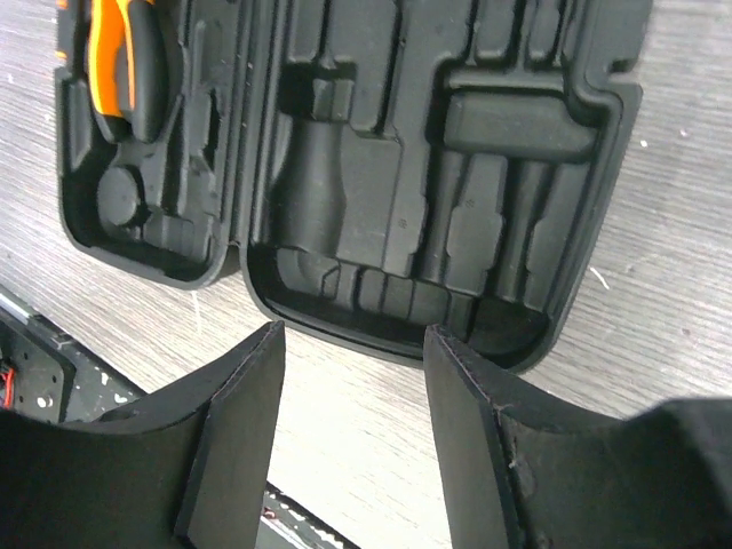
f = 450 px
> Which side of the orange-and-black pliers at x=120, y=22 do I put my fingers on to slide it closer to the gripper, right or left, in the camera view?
Left
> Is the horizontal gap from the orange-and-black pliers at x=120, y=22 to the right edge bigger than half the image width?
Yes
